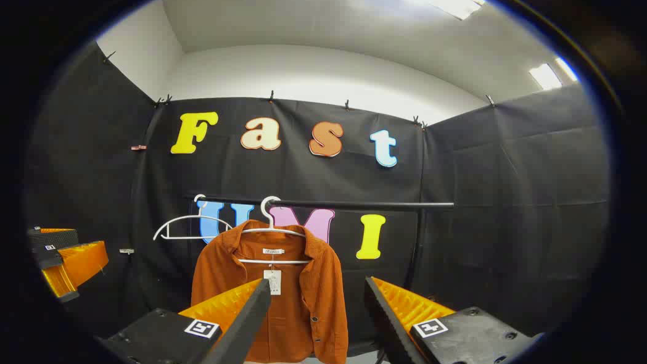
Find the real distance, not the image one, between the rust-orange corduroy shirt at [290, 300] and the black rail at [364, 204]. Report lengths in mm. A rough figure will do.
approximately 389 mm

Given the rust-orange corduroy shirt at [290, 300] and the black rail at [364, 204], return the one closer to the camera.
the black rail

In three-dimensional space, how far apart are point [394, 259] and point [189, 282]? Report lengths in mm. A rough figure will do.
approximately 1261 mm

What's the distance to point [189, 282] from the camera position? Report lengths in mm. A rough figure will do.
approximately 823 mm

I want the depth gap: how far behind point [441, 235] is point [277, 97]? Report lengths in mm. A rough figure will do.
approximately 193 mm

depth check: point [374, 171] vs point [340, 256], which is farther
point [374, 171]

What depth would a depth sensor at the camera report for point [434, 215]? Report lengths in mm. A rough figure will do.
approximately 1131 mm

